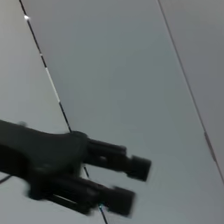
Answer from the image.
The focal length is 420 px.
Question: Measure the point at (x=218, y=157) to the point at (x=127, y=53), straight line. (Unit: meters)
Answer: Just about 0.231 meters.

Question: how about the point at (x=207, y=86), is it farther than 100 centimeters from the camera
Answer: No

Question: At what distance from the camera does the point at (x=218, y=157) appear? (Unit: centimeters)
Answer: The camera is 62.8 centimeters from the point at (x=218, y=157).

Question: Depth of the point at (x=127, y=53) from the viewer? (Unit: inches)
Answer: 28.4 inches from the camera.

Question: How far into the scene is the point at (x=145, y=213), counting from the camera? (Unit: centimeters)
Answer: Roughly 83.7 centimeters.

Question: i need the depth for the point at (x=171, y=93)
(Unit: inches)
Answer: Looks like 26.2 inches.

